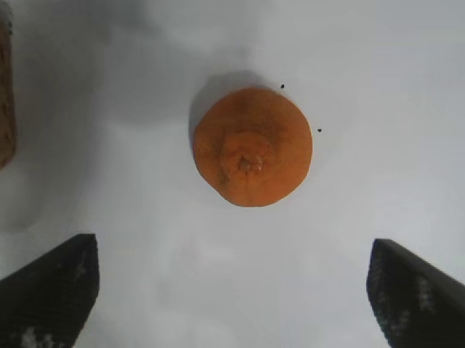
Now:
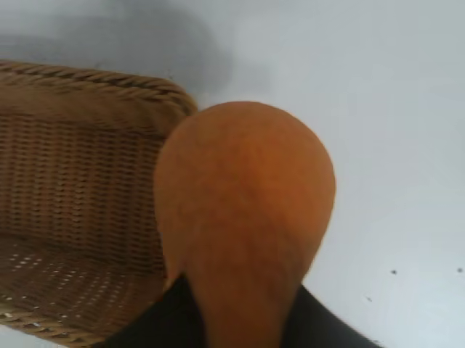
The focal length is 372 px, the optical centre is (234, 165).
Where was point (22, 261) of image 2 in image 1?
out of view
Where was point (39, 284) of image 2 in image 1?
out of view
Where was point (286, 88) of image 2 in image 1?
out of view
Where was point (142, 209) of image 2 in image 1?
out of view
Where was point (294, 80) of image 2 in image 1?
out of view
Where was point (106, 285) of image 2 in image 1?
out of view
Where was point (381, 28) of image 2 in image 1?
out of view
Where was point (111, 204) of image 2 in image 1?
out of view
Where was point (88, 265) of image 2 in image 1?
out of view
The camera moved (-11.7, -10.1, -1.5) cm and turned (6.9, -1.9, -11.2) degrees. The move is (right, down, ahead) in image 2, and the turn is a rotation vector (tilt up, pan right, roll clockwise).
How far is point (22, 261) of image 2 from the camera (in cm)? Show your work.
Match in image 1: out of view, so can't triangulate
Estimated depth: about 32.3 cm
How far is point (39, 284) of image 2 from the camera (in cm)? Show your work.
Match in image 1: out of view, so can't triangulate
Estimated depth: about 30.2 cm
